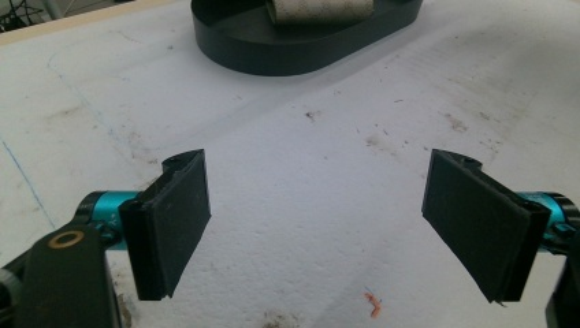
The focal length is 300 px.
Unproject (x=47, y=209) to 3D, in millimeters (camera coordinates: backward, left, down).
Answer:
(-162, 133, 25)

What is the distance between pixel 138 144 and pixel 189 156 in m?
0.12

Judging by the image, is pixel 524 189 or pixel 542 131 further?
pixel 542 131

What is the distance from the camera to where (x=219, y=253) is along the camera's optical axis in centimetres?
15.2

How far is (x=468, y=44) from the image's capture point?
33.3 cm

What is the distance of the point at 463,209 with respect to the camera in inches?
3.37

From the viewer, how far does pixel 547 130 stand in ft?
0.78

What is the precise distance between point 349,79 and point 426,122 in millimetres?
76

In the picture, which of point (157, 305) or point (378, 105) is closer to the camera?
point (157, 305)

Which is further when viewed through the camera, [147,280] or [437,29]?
[437,29]

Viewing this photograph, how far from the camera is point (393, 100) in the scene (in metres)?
0.25

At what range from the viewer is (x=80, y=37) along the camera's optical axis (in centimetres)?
28.1

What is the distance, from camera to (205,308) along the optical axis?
0.443 feet

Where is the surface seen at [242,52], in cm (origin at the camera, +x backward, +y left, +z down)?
(-24.5, 3.9, -9.2)

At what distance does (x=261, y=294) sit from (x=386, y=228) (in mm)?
78

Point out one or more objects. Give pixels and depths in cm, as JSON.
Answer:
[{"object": "tray", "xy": [294, 51], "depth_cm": 24.5}, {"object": "tiny orange scrap", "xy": [374, 305], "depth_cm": 14.1}]

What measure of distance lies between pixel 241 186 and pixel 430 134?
0.15 m

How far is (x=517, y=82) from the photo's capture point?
28.5 cm
